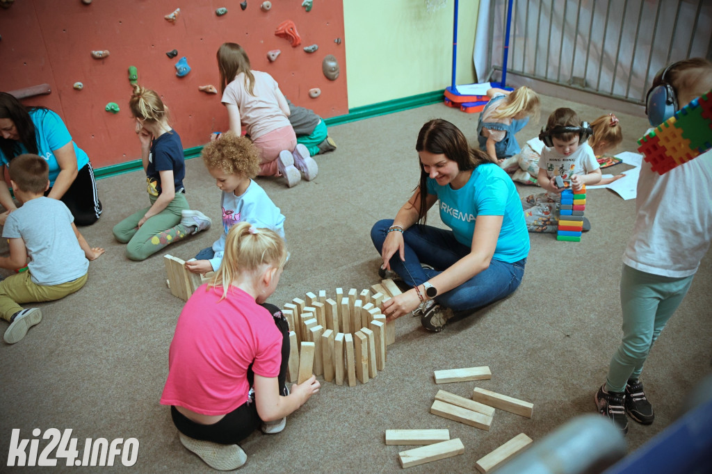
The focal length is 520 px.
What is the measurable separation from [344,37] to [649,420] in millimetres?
4312

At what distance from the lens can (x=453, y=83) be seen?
229 inches

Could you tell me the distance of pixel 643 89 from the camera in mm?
5023

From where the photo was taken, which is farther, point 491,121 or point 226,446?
point 491,121

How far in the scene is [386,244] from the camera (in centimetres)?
265

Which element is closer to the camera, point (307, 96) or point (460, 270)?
point (460, 270)

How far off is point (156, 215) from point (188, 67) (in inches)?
69.0

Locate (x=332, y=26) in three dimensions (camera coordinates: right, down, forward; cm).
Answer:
(-23, -202, 500)

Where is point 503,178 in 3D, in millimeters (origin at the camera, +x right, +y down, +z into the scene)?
(668, -264, 2379)

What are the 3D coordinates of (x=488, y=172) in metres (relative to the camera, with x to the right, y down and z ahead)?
(0.60, -0.29, 2.37)

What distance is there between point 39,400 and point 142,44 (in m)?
3.12

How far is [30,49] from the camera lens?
3918mm

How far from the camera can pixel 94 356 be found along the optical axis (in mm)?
2422

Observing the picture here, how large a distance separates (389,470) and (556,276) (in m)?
1.52

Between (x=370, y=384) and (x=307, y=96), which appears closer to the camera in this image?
(x=370, y=384)

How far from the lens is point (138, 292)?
2898 millimetres

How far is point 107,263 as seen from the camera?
321 cm

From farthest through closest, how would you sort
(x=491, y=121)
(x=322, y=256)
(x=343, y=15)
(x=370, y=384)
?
1. (x=343, y=15)
2. (x=491, y=121)
3. (x=322, y=256)
4. (x=370, y=384)

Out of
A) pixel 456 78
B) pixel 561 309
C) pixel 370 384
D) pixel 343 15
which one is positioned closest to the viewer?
pixel 370 384

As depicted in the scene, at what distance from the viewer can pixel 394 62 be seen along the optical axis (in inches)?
217

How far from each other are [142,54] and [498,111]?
2898 mm

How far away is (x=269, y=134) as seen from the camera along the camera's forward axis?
417 cm

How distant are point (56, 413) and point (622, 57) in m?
5.43
